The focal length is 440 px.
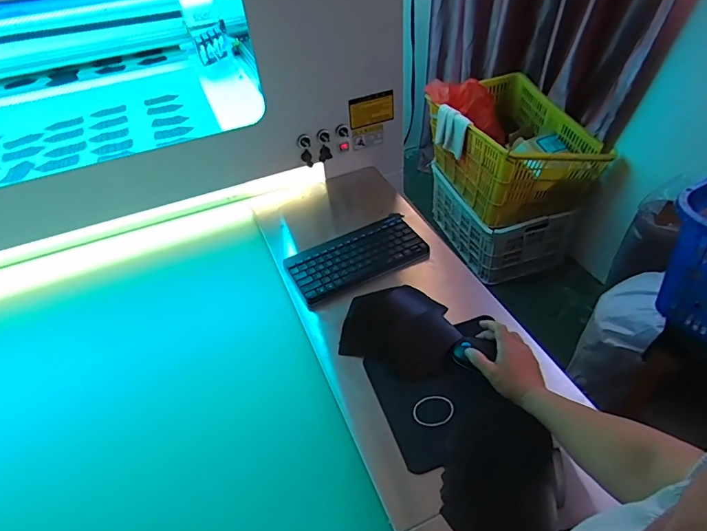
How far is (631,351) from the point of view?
1.204 metres

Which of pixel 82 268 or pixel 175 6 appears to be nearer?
pixel 82 268

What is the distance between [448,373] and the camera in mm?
728

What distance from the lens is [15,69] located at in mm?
1977

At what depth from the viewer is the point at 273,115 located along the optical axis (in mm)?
1035

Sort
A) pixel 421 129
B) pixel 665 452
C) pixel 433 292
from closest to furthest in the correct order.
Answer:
pixel 665 452 → pixel 433 292 → pixel 421 129

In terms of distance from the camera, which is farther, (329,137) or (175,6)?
(175,6)

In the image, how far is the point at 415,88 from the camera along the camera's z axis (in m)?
2.363

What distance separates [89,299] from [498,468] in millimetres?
930

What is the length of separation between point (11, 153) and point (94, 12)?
0.862 metres

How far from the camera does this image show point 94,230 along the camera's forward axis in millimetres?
1054

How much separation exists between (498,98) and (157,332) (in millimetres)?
1868

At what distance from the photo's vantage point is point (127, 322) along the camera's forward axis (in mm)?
1018

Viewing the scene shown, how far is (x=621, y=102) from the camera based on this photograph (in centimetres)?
167.9

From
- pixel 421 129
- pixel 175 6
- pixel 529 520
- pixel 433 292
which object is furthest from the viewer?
pixel 421 129

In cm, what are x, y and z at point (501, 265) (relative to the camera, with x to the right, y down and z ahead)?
(65.5, 0.1, 195.2)

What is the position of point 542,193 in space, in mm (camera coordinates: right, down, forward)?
(749, -286, 1748)

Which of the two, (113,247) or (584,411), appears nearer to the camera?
(584,411)

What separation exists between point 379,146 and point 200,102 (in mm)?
857

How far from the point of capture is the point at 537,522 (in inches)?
21.89

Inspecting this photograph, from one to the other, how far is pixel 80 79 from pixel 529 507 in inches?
95.43

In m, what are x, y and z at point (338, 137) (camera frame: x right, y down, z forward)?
(-0.038, -0.318, 1.098)

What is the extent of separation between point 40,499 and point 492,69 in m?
2.275
